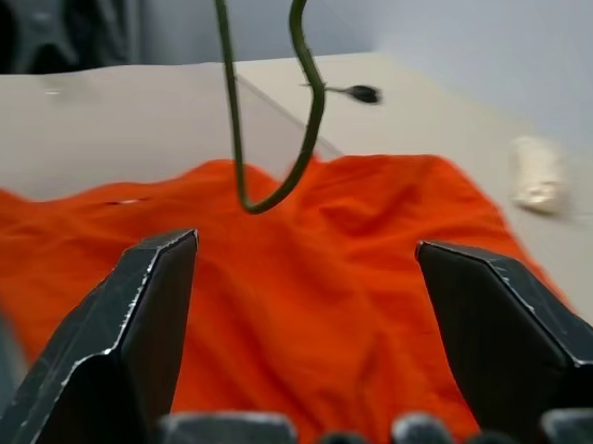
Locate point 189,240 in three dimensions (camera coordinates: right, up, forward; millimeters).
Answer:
(-23, -4, 92)

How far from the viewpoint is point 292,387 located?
23.7 centimetres

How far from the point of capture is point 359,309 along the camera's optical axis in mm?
282

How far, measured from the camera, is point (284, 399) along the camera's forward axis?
0.776 ft

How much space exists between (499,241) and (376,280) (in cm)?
13.4

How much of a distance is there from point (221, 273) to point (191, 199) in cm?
9.5

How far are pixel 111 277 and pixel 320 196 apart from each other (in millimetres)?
338

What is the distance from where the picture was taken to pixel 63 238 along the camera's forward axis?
31.0 cm

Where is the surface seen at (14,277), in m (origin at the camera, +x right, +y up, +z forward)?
(-0.189, -0.037, 0.273)

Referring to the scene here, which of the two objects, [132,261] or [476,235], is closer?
[132,261]

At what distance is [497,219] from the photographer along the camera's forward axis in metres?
0.411

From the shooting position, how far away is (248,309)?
279 millimetres

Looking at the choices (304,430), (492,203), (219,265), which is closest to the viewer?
(304,430)

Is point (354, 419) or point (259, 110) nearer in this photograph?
point (354, 419)

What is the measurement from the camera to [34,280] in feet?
0.903

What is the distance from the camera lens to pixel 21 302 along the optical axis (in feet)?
0.847

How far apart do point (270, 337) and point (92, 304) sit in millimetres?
208

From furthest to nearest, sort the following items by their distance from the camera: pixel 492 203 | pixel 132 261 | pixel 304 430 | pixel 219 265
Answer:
pixel 492 203 > pixel 219 265 > pixel 304 430 > pixel 132 261

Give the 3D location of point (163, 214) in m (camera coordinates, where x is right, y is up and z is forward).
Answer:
(-0.112, 0.006, 0.351)

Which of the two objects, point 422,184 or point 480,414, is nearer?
point 480,414

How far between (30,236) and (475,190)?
415 mm

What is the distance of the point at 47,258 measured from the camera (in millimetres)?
293

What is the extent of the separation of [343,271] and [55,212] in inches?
9.24
